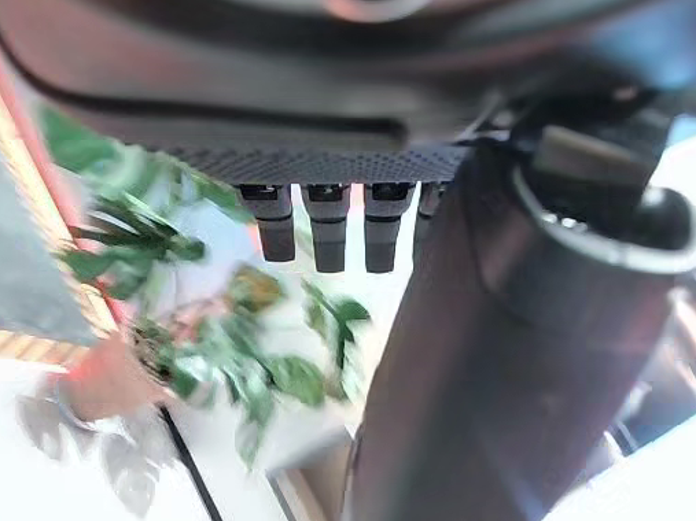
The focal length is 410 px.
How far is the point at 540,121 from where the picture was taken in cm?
5.2

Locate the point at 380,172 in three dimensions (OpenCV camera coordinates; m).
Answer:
(0.007, -0.017, 0.084)

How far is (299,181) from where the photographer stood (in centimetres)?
10.0

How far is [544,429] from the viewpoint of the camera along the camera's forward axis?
0.191 feet

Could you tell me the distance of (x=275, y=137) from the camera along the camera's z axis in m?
0.062

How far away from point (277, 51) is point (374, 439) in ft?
0.216

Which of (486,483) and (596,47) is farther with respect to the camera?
(486,483)

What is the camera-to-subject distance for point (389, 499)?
76 mm

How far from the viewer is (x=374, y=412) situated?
0.261ft

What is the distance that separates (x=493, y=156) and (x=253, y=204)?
10.0cm

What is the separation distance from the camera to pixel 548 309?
5.1 cm

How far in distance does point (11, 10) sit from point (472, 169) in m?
0.057

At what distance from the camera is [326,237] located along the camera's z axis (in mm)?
177

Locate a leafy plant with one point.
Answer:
[227,342]

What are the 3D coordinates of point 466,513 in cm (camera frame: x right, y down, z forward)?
(2.1, 4.4, 7.1)

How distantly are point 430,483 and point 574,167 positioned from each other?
54mm
